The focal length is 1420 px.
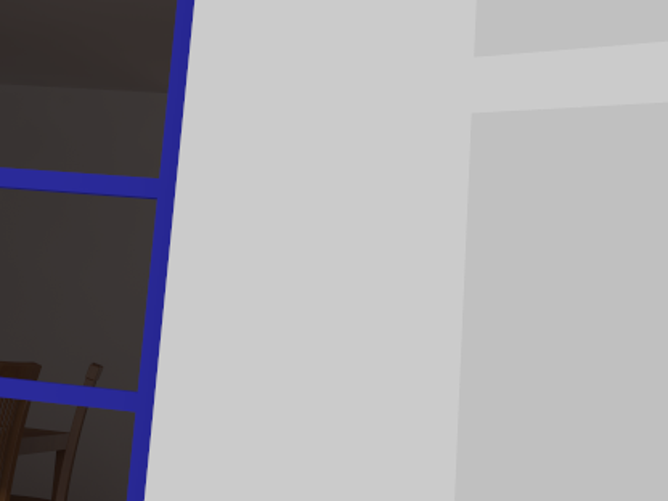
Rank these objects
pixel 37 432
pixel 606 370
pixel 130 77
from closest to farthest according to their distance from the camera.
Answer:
1. pixel 606 370
2. pixel 37 432
3. pixel 130 77

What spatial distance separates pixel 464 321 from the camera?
80.1 inches

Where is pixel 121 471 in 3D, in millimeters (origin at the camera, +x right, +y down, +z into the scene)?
(-1134, 1177, 7532)

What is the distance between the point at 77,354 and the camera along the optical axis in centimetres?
764

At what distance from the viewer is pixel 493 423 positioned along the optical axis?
2012 mm

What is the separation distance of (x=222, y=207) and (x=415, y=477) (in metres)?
0.49

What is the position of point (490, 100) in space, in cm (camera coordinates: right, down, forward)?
(22, -21, 205)

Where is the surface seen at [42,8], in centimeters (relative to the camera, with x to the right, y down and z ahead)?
(-121, -100, 590)

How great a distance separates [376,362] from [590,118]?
460mm

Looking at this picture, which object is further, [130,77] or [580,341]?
[130,77]

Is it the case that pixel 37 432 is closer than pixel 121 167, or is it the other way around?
pixel 37 432

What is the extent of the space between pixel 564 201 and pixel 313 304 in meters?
0.39

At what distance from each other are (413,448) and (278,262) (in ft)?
1.10

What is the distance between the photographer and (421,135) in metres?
2.07

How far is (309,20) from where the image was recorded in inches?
83.4

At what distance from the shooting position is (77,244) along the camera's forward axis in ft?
25.2

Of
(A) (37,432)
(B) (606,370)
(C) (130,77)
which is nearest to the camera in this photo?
(B) (606,370)

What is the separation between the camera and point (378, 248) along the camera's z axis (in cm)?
207

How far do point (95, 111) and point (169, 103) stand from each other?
5623mm

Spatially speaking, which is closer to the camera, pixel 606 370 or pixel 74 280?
pixel 606 370

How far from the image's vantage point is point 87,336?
764cm

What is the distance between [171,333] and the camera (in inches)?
83.4

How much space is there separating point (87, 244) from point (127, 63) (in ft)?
3.95
